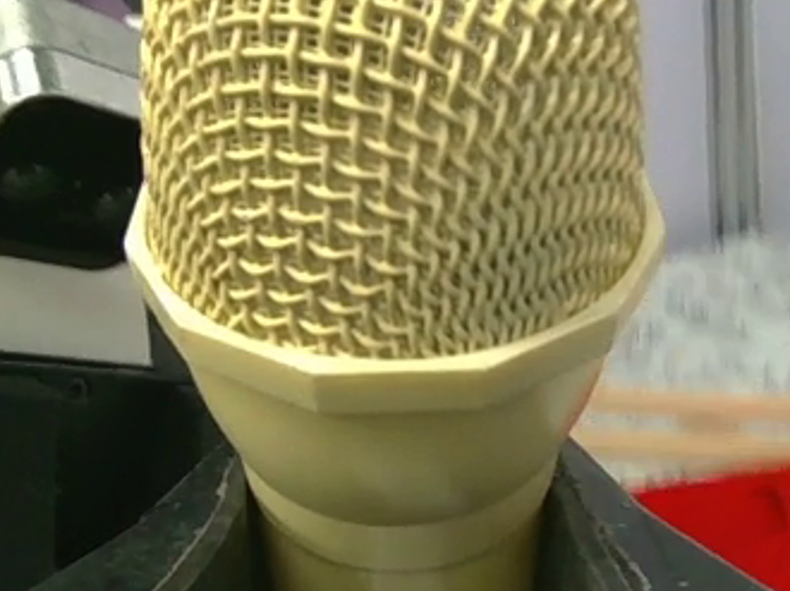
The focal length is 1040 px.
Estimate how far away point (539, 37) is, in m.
0.081
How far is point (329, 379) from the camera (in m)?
0.086
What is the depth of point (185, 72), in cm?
8.6
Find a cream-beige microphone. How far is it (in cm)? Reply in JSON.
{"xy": [396, 238], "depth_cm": 8.4}
